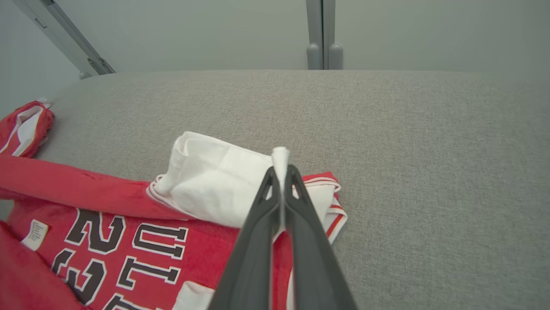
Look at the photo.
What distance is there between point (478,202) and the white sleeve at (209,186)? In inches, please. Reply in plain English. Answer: The 3D distance between point (478,202) and the white sleeve at (209,186) comes to 8.6 in.
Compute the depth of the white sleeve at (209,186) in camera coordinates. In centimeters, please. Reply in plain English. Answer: Looking through the camera, the white sleeve at (209,186) is about 14.0 cm away.
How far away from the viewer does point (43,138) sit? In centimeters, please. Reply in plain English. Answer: From where the picture was taken, point (43,138) is about 35.2 cm away.
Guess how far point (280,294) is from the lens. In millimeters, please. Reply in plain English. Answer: The estimated depth of point (280,294) from the camera is 156 mm.
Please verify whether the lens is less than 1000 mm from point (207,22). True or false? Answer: true
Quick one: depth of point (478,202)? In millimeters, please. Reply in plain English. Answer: Point (478,202) has a depth from the camera of 175 mm.
